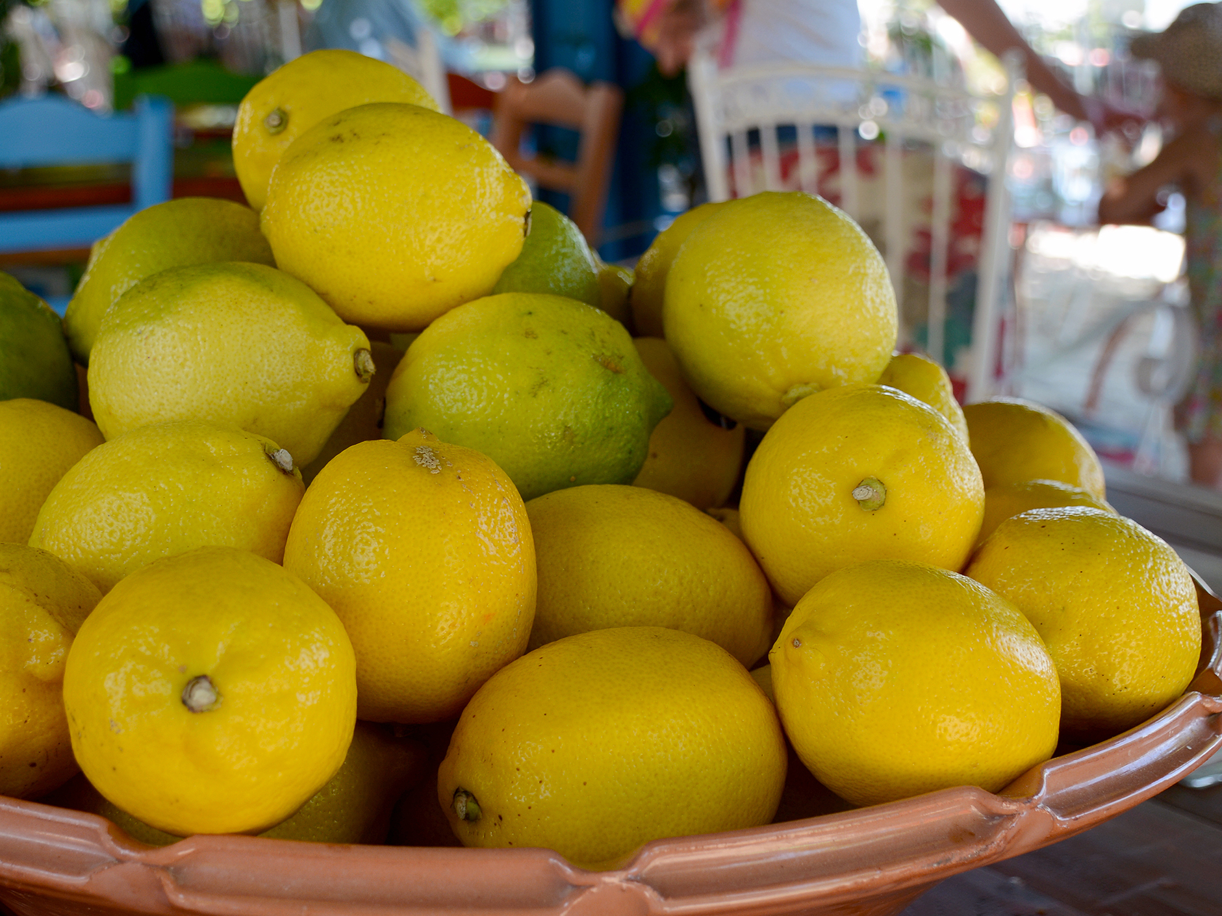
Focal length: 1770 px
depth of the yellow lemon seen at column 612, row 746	48.5 cm.
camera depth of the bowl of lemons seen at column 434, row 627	49.8 cm.
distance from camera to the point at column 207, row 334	54.4 cm.
